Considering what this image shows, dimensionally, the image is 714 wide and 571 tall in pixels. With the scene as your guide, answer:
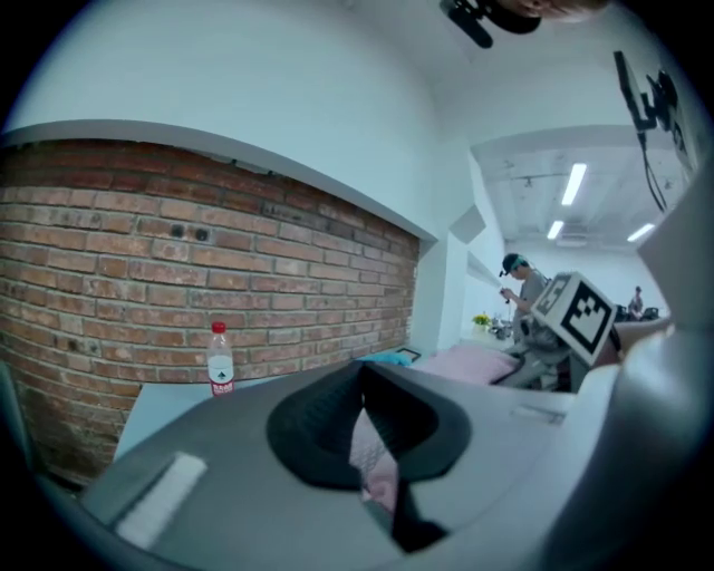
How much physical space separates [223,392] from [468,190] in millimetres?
1358

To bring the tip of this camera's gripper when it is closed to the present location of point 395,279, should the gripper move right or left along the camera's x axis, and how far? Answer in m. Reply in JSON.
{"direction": "right", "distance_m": 0.191}

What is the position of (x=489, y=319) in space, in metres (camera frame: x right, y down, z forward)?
(1.218, 0.380, 1.330)

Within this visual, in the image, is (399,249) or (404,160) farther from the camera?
(399,249)

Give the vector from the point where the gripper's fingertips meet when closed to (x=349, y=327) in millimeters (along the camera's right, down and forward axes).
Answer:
(-51, 159, 612)

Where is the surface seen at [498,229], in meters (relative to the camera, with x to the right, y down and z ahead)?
(3.218, -1.164, 3.174)

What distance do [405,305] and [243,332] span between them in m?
0.840

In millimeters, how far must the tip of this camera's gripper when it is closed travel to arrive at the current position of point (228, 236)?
520

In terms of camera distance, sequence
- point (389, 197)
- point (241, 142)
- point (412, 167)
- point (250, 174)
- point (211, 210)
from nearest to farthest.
point (241, 142), point (211, 210), point (250, 174), point (389, 197), point (412, 167)

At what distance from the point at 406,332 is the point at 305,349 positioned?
0.673 metres

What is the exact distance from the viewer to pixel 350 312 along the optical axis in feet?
2.362

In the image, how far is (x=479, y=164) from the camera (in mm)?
1013

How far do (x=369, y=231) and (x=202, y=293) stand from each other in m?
0.682

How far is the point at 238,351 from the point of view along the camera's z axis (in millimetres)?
434

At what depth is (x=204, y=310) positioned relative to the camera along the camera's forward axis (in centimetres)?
37.3

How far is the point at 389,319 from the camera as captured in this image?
900 mm

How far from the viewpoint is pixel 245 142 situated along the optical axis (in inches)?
11.74

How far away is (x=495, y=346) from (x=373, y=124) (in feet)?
4.969

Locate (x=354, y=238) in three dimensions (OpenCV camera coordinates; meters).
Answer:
(-0.023, -0.178, 0.710)

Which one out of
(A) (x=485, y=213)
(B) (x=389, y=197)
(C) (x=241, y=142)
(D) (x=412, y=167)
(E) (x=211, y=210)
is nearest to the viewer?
(C) (x=241, y=142)

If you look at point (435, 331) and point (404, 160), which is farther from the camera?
point (435, 331)

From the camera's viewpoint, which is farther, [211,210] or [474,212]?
[474,212]

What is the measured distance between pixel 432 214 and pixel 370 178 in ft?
1.629

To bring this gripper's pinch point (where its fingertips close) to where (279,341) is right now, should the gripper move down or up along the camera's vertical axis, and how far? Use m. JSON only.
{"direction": "down", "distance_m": 0.161}

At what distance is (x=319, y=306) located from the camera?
24.48 inches

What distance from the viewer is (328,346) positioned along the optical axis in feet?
2.143

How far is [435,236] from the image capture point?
92.4cm
